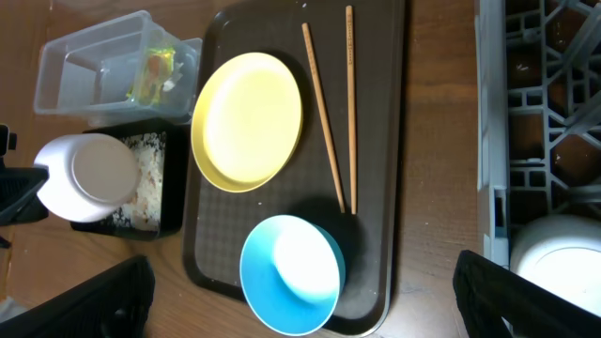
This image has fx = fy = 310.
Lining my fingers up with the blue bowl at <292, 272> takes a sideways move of 0.3 inches to the left.
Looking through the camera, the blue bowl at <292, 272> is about 13.9 inches away.
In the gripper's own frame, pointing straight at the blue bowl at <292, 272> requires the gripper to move down.
